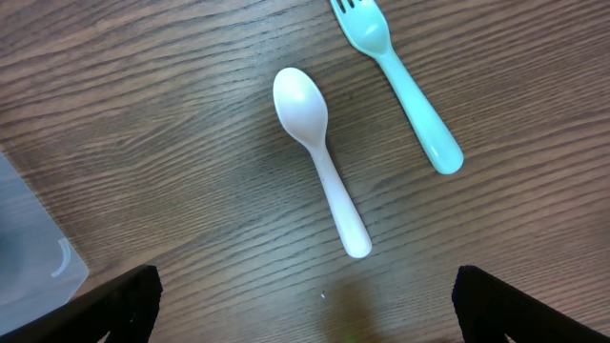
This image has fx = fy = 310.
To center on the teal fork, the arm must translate right.
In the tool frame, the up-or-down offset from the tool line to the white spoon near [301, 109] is 0.9 in up.
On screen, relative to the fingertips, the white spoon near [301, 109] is higher.
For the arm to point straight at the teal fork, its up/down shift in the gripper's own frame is 3.0 in up.
